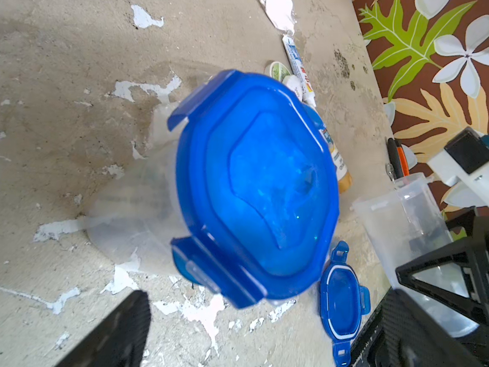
<question>How far are the gripper fingertips from the blue lid at [254, 184]? (Unit: cm)</question>
<answer>approximately 3.9 centimetres</answer>
